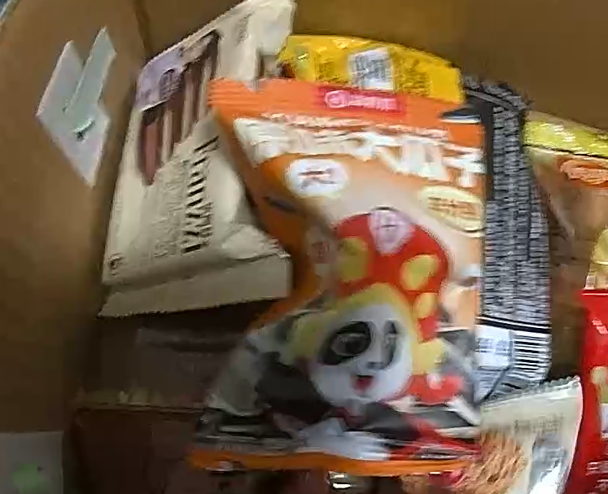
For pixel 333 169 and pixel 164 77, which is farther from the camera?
pixel 164 77

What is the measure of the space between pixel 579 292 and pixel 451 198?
0.228 feet

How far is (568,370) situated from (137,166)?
0.167 meters

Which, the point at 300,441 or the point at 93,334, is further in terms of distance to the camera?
the point at 93,334

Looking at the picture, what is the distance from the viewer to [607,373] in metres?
0.145

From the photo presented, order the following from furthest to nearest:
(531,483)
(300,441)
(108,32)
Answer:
(108,32)
(531,483)
(300,441)

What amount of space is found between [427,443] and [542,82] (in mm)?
170

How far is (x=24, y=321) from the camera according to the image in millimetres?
116

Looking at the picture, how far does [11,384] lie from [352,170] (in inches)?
3.92

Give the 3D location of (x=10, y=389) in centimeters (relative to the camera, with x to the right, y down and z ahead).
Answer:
(-7.4, 3.1, 10.6)

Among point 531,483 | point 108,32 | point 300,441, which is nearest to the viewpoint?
point 300,441

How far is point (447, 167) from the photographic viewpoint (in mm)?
135

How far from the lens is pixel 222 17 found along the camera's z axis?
6.90 inches

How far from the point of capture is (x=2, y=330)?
0.105 meters

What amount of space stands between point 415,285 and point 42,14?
0.125m

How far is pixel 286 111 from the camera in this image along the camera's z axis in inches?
4.95

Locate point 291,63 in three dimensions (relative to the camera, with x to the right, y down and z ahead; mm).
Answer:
(-5, -69, 177)

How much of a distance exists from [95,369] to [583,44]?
22.8 centimetres

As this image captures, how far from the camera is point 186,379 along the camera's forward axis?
0.516 feet

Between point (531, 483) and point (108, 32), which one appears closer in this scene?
point (531, 483)

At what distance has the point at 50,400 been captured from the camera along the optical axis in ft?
0.411

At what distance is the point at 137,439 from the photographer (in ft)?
0.446

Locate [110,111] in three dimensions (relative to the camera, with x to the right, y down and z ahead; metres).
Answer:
(-0.069, -0.052, 0.169)
